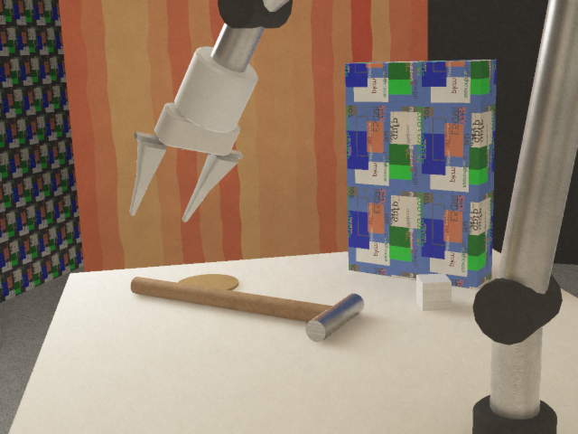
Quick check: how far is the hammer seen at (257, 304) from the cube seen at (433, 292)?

I'd say 22.8 cm.

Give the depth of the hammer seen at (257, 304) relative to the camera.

The camera is 98.4 cm from the hammer seen at (257, 304).

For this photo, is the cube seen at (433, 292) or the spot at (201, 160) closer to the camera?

Should be the cube seen at (433, 292).

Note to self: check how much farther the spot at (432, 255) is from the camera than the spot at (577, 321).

The spot at (432, 255) is 16.1 cm farther back.

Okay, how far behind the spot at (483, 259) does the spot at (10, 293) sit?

288.9 cm farther.

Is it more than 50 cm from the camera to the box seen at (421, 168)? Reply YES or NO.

YES

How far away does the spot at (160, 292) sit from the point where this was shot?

106.3 cm or so.

